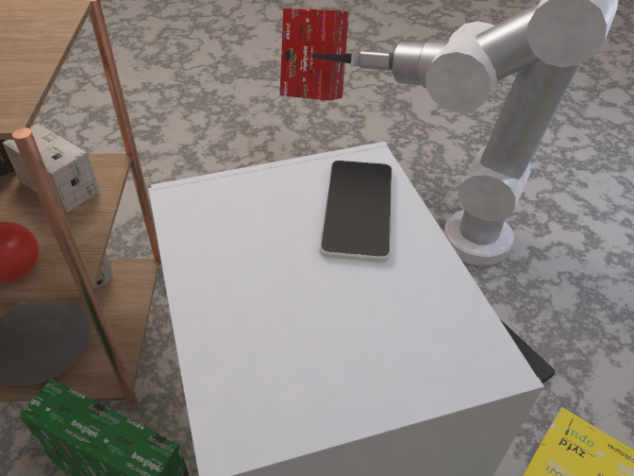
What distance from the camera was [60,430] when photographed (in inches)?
30.51

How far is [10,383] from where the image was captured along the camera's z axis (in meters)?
0.97

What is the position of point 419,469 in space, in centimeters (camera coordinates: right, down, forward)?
(9.8, 22.3, 57.5)

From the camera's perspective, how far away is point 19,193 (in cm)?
93.0

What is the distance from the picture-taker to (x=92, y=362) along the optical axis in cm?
102.8

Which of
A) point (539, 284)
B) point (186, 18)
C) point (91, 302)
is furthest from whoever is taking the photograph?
point (186, 18)

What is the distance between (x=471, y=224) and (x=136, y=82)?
1.04 metres

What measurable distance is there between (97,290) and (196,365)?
2.261 ft

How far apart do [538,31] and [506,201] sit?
0.32m

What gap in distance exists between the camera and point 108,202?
91.9 centimetres

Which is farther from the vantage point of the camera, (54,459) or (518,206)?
(518,206)

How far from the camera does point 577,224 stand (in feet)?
4.28

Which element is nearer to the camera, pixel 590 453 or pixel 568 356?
pixel 590 453

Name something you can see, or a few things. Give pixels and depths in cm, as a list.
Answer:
- box (59, 166): 85.5 cm
- plate (35, 342): 104.8 cm

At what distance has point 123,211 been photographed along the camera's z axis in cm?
130.6

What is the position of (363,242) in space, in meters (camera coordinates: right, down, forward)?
(0.049, 0.004, 0.626)

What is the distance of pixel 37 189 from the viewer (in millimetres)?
638

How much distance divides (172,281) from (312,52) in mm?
664
